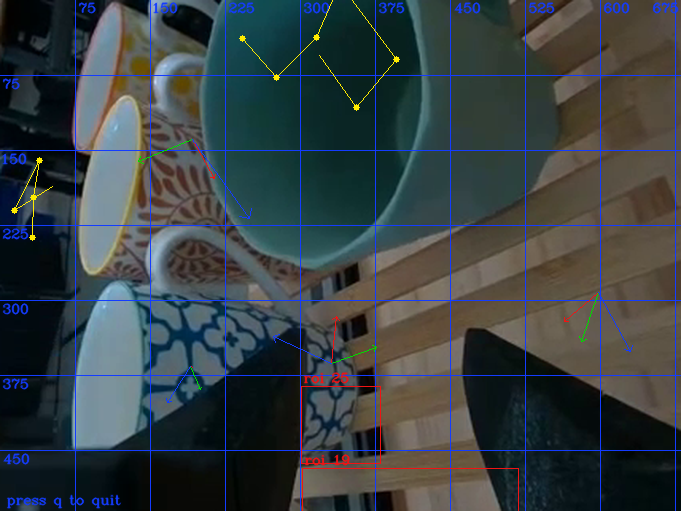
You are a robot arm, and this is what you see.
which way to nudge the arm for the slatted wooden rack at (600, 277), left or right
Right.
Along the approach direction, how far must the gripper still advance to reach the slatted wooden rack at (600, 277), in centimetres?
6.0 centimetres.
